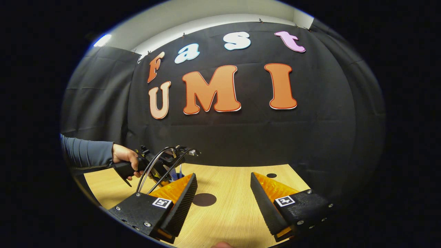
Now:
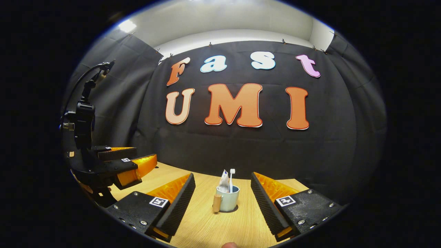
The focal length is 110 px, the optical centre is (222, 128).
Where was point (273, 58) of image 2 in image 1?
[247, 37]
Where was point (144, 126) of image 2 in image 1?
[134, 126]
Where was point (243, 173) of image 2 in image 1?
[232, 160]
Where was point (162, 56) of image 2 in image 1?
[140, 55]
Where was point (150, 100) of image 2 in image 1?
[134, 100]
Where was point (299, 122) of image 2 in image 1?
[285, 101]
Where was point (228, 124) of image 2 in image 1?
[206, 111]
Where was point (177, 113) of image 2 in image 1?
[159, 107]
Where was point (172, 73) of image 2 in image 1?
[150, 70]
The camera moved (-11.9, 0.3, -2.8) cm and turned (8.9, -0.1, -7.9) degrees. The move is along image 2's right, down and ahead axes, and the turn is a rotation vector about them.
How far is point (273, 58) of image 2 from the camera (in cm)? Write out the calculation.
Same point in image 1: (247, 37)
Lens distortion: too large to triangulate
Depth ~ 61.1 cm
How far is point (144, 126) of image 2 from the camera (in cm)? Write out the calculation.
Same point in image 1: (134, 126)
Lens distortion: too large to triangulate
Depth ~ 83.3 cm
